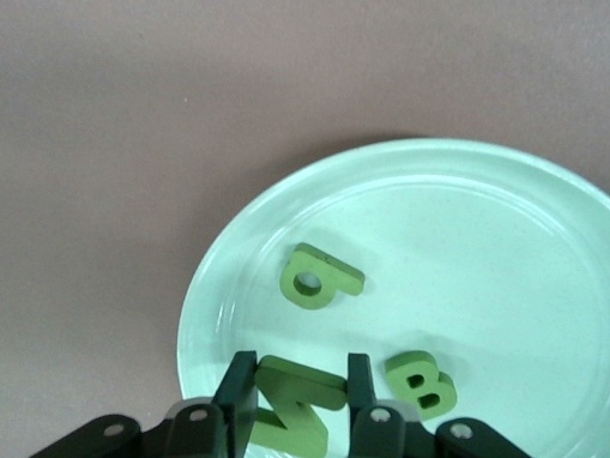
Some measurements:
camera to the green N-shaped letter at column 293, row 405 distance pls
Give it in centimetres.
15.0 cm

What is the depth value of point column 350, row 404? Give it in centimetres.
12.5 cm

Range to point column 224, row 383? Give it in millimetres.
141 mm

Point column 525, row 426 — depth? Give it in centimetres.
20.6 cm

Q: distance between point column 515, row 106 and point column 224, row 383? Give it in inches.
5.5 in

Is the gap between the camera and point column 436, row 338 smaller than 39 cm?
Yes

